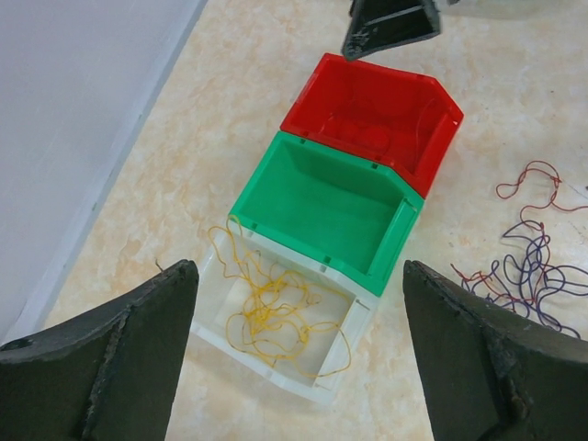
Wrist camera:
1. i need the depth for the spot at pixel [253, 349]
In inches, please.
About 17.2 inches
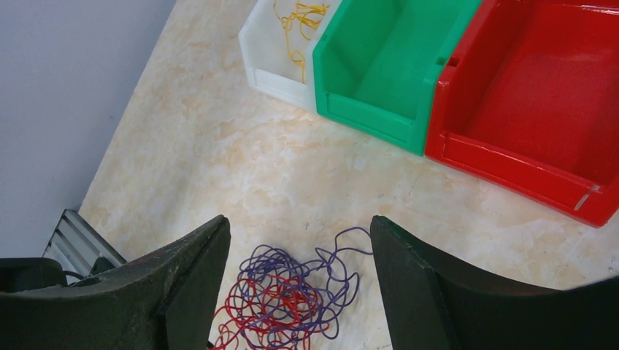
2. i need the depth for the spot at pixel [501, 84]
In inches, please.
About 10.5 inches
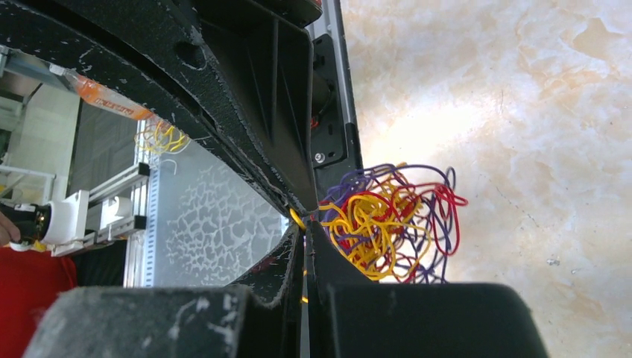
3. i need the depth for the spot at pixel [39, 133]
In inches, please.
About 145.1 inches
